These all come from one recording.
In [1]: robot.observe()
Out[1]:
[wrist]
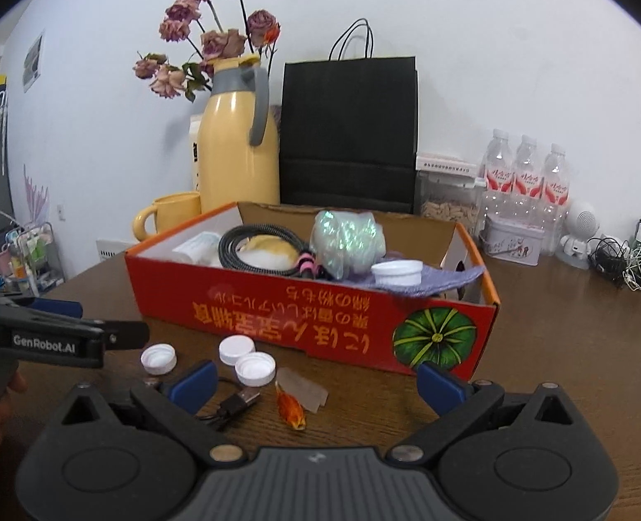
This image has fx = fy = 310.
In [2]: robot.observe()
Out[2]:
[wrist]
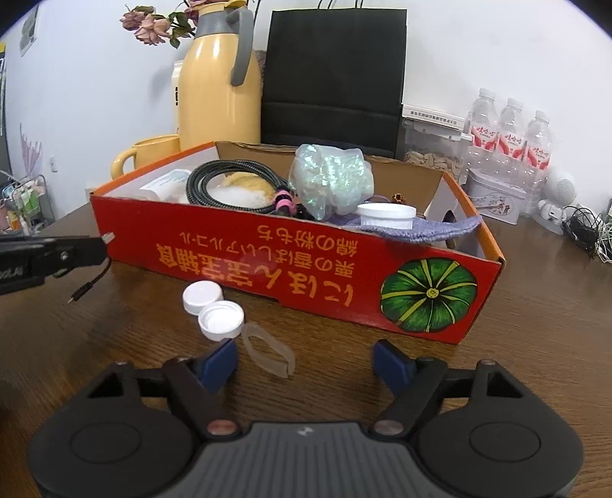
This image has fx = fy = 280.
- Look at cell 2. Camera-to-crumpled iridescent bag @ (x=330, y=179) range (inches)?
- 7.5 inches
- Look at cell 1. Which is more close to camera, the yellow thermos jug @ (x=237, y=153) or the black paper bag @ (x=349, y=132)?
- the yellow thermos jug
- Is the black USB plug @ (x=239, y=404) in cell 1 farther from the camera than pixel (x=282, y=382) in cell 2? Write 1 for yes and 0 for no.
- 1
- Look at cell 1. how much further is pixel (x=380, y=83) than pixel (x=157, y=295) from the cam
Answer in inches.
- 7.6 inches
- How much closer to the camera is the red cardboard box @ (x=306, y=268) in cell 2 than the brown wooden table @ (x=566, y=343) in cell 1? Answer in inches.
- 2.7 inches
